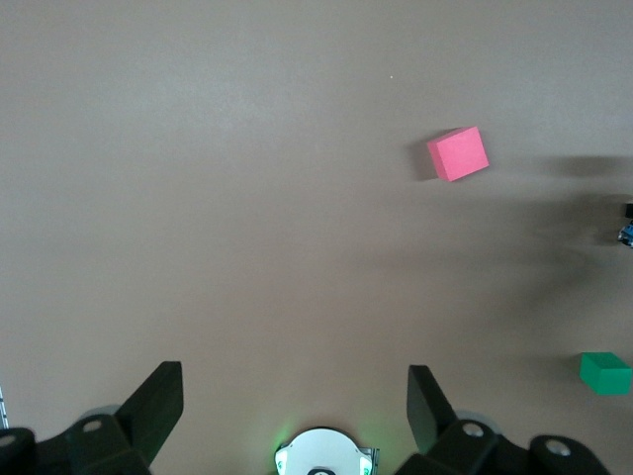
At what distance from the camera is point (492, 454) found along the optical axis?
0.097 meters

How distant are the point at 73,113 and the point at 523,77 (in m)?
0.699

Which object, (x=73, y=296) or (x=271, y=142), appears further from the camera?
(x=73, y=296)

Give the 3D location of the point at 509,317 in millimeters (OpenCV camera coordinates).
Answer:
(329, 130, 660)

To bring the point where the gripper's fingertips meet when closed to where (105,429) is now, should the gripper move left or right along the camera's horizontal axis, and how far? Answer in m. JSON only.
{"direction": "left", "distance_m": 0.048}

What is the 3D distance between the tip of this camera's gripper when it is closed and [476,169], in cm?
47.4

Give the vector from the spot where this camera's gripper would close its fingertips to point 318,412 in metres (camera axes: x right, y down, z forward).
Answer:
(0.009, 0.263, 0.565)

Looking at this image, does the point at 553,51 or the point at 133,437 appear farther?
the point at 553,51

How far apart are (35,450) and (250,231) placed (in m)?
0.550

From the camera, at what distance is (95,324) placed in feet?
2.319

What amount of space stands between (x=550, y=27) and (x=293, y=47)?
0.370 m

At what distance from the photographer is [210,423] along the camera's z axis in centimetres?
75.0

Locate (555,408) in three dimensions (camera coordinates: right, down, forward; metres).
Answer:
(0.435, 0.307, 0.701)

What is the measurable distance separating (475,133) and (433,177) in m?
0.098

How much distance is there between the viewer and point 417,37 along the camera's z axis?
55.5cm

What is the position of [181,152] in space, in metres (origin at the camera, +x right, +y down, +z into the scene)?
(-0.223, -0.143, 0.617)

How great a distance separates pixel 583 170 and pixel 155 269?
72.0 centimetres

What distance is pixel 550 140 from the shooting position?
22.90 inches

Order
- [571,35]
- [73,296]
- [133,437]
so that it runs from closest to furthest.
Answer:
[133,437]
[571,35]
[73,296]

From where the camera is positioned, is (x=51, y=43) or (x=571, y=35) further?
(x=51, y=43)

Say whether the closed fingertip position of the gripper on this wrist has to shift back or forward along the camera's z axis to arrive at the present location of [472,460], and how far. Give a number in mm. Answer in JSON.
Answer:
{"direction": "back", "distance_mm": 72}

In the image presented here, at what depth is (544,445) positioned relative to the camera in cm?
9.6

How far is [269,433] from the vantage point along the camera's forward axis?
74.9 cm

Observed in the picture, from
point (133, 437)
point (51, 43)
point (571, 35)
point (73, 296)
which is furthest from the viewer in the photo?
point (73, 296)

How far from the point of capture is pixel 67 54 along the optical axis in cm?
58.8

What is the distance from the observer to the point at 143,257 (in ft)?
2.189

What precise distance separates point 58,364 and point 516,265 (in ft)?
2.826
